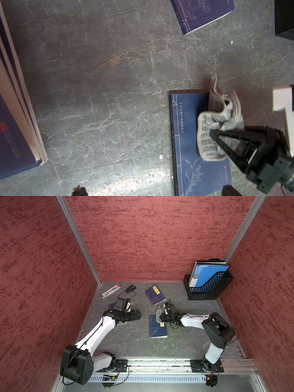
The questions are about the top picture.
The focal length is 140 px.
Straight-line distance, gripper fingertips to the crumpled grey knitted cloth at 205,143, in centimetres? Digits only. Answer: 19.2
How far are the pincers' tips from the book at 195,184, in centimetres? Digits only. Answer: 19.6
